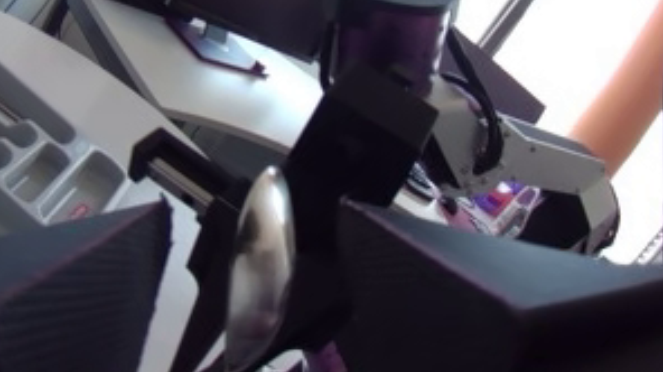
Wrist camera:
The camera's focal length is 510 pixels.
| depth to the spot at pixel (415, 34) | 21.8 centimetres |
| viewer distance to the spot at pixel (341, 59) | 22.9 centimetres |
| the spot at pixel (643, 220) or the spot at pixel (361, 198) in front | the spot at pixel (361, 198) |
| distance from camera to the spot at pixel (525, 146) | 32.2 centimetres |
